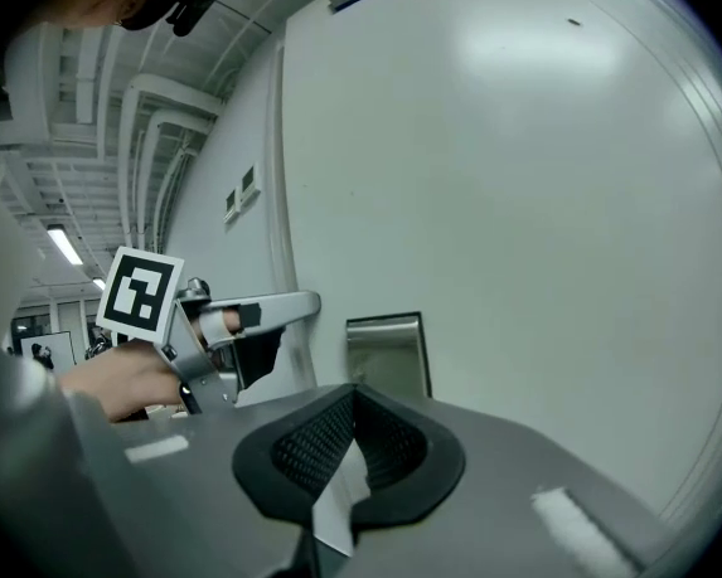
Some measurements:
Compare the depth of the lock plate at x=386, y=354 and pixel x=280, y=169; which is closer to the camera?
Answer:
the lock plate at x=386, y=354
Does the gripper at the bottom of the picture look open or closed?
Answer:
The gripper looks open, with a gap between its dark textured pads.
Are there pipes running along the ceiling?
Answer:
Yes, there are.
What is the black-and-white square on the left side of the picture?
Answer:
It is a printed fiducial marker with a blocky black-and-white pattern.
